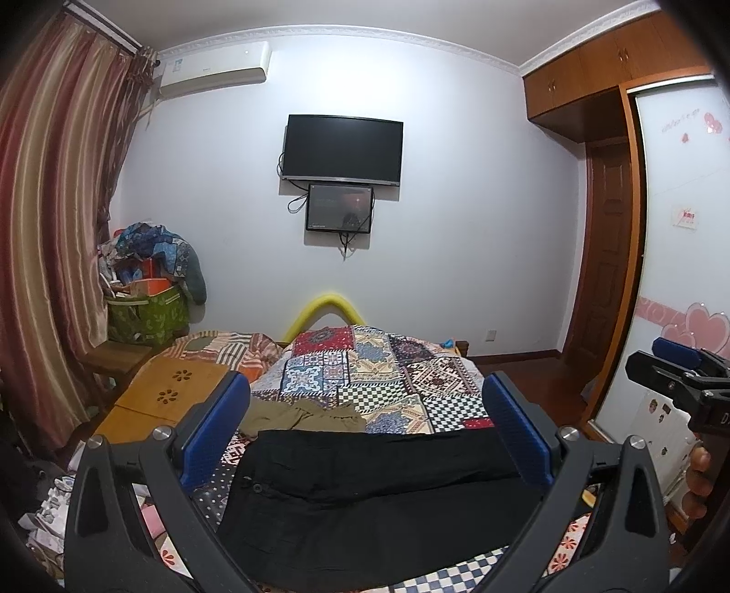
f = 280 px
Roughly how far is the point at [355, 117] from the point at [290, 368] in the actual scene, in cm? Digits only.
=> 148.6
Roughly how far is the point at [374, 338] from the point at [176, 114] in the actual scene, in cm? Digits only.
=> 205.8
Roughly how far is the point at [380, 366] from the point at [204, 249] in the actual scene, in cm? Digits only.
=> 144.1
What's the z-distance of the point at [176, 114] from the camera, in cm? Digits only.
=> 135.9
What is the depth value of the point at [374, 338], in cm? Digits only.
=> 110.1
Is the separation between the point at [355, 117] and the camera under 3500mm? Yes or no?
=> yes
